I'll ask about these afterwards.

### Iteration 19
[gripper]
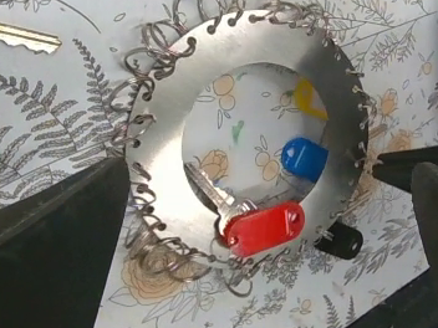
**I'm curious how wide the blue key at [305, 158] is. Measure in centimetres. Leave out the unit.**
2.7


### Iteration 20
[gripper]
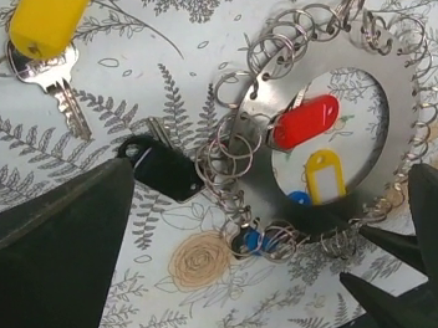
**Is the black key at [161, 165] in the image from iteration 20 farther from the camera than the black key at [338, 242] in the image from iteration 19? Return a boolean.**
false

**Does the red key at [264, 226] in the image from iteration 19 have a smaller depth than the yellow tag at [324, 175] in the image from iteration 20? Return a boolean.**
true

